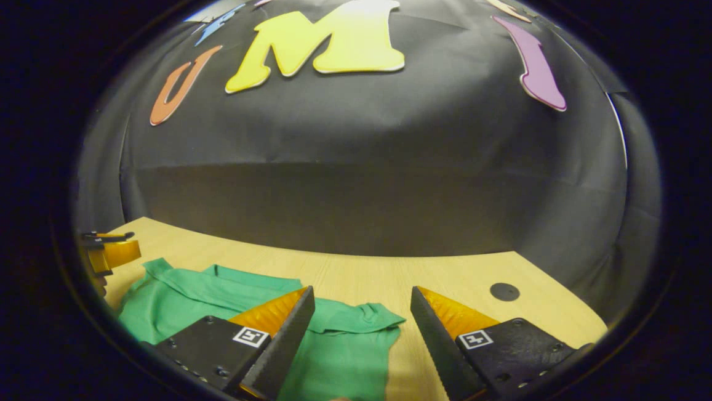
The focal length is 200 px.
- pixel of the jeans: not found
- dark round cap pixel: <504, 291>
